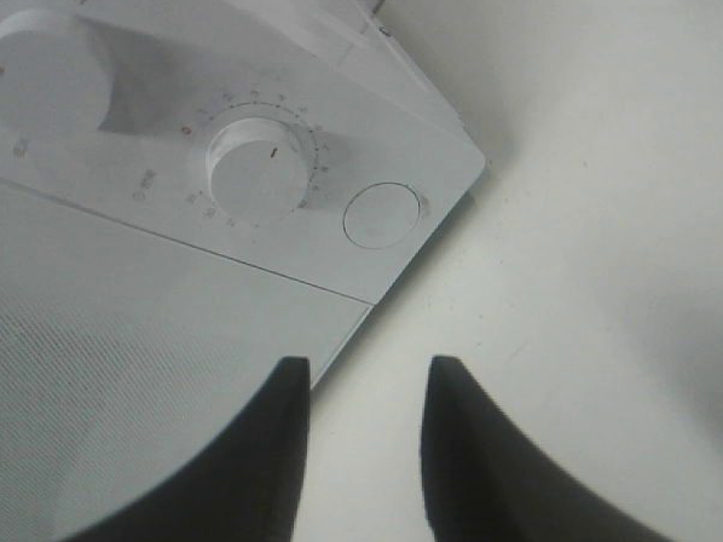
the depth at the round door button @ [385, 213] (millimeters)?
Approximately 264 mm.
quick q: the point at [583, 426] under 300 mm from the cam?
Yes
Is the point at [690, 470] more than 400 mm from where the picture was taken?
No
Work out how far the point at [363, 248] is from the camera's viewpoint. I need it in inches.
Its depth is about 10.8 in.
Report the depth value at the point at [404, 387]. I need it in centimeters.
I'd estimate 28.7 cm.
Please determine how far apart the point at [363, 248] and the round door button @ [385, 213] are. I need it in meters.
I get 0.020 m.
